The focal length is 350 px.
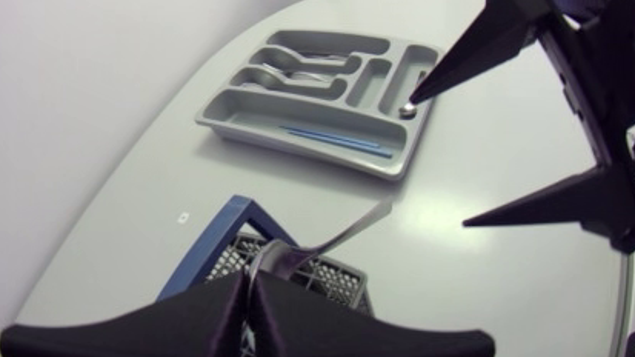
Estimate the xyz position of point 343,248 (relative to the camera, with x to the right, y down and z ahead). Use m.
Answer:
(0.033, 0.083, 0.412)

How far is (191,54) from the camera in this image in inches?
30.82

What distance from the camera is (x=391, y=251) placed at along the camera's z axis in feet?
1.290

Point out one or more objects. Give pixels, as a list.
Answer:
- drawer organizer (231,119)

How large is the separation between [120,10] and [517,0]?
0.723 m

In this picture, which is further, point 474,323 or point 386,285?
point 386,285

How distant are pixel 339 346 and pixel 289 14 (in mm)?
923

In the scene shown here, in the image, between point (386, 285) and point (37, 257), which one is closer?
point (386, 285)

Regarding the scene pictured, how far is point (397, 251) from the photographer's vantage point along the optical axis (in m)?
0.391

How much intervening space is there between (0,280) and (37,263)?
0.299 ft

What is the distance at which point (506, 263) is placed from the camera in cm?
34.4

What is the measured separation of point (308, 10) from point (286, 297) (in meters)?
0.888

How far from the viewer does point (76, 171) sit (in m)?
0.569

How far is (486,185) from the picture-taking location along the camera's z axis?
0.410 metres

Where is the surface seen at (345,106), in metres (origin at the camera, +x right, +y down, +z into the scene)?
(0.042, -0.102, 0.496)

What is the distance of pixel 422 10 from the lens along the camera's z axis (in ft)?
2.302

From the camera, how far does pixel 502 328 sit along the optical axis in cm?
30.4
